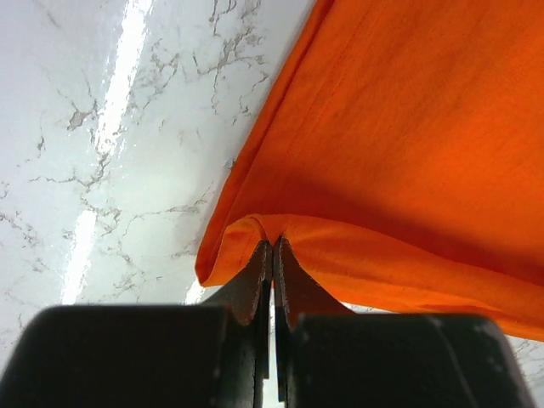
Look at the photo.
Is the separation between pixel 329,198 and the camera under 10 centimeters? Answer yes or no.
No.
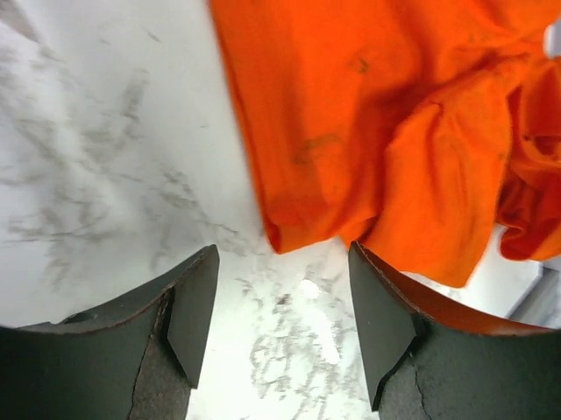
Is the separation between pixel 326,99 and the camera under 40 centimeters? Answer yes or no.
Yes.
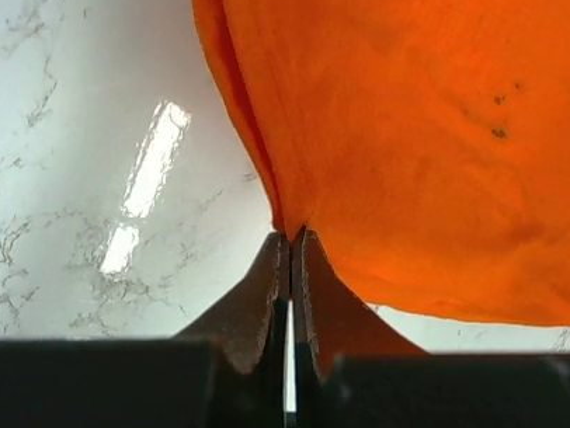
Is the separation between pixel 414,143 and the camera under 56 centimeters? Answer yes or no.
Yes.
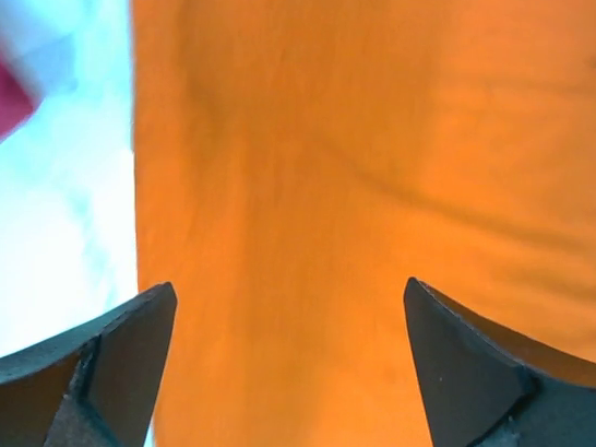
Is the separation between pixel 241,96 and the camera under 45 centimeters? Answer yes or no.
Yes.
